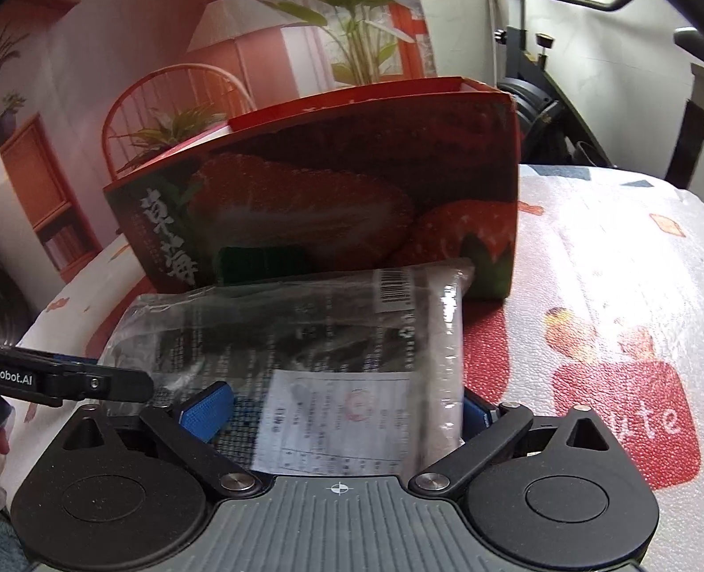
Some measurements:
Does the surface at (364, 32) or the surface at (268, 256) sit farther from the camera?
the surface at (364, 32)

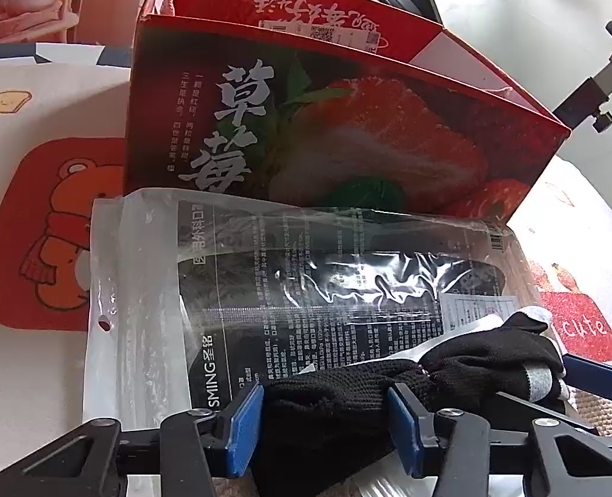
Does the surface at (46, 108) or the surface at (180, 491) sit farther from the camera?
the surface at (46, 108)

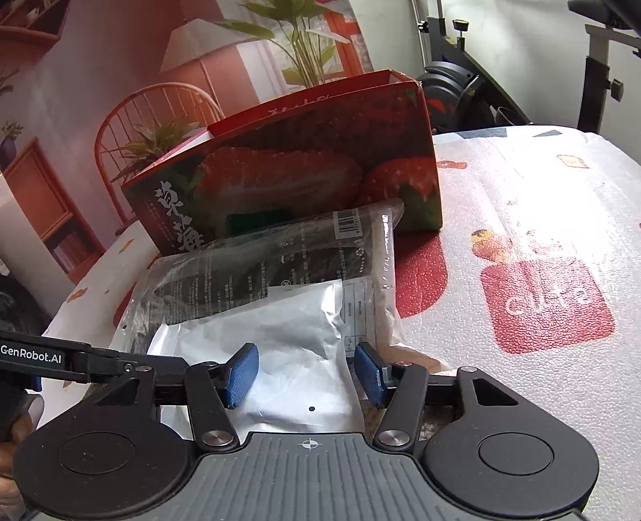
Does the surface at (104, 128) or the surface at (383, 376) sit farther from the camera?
the surface at (104, 128)

